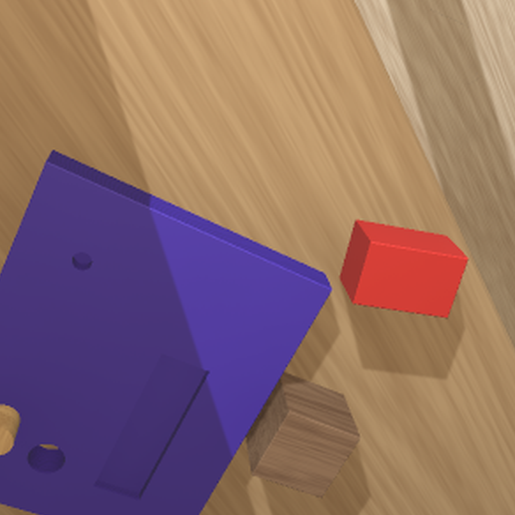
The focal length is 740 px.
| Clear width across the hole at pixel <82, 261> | 0.8 centimetres |
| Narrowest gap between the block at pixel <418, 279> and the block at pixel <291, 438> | 5.8 centimetres |
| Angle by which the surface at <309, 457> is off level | 0 degrees |
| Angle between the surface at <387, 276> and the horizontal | 0 degrees |
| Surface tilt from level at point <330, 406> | 90 degrees |
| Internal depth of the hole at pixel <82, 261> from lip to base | 0.8 centimetres |
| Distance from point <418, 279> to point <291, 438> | 9.6 centimetres |
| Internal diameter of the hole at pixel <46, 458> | 1.8 centimetres |
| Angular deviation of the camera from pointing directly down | 23 degrees |
